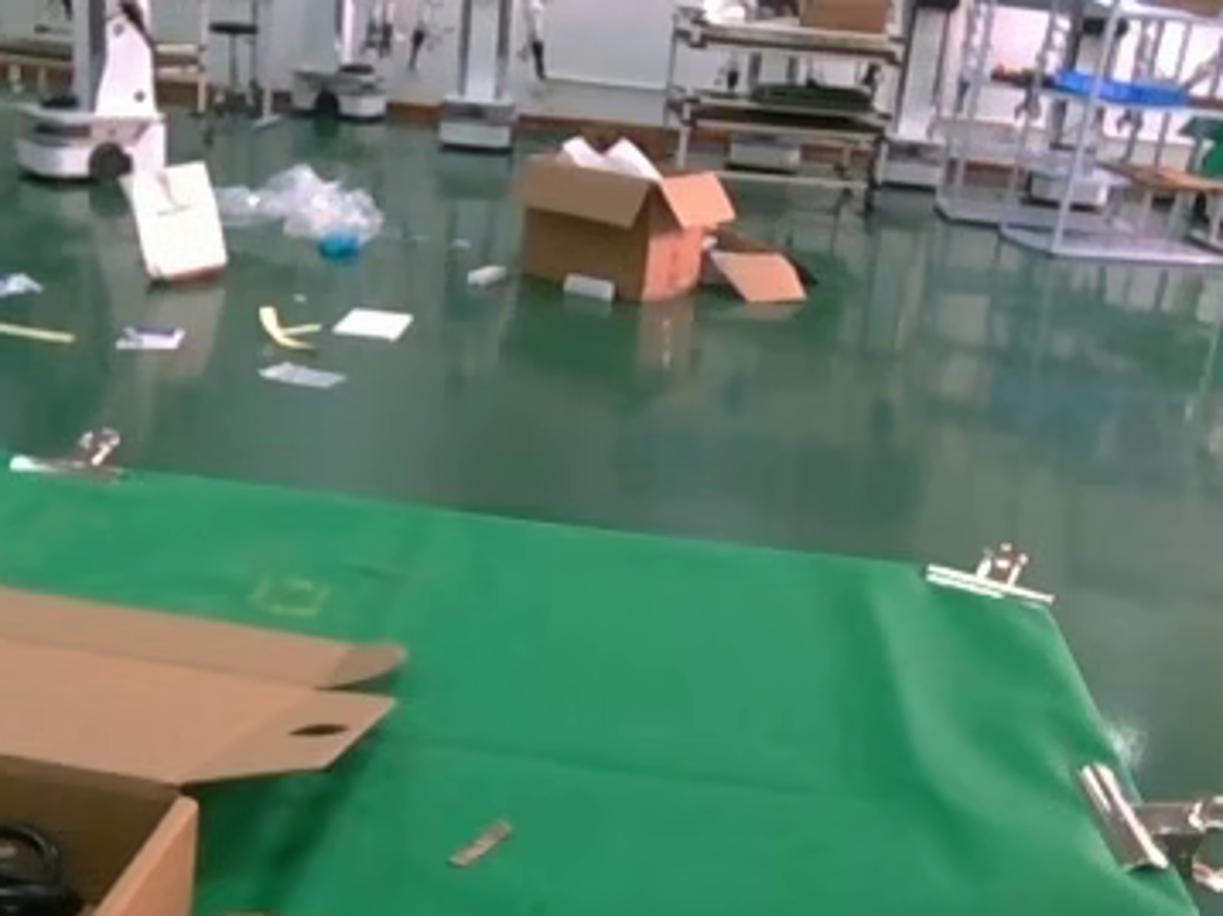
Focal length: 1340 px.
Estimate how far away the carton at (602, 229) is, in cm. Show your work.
Actual size ≈ 62.7 cm
Edge pixels: (524, 222), (701, 239)
Apparent size = √((701 - 524)² + (239 - 222)²) = 178 px
Distance from the camera = focal length × actual size / apparent size = 1340 × 62.7 / 178 = 472.0 cm
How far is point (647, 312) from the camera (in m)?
4.55
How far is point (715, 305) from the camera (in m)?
4.74
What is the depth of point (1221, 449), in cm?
377.6
